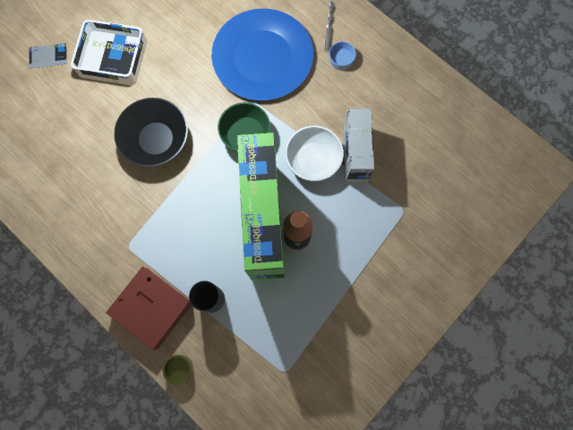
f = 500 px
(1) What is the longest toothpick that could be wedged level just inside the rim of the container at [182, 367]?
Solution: 2 inches
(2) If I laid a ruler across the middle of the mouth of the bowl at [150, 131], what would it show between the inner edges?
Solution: 6 inches
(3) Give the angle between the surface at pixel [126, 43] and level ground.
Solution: 0°
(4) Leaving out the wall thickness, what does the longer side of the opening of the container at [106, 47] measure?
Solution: 5 inches
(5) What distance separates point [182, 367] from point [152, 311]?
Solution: 5 inches
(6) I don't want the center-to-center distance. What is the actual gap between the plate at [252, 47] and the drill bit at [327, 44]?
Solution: 1 inch
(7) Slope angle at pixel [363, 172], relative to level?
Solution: 88°
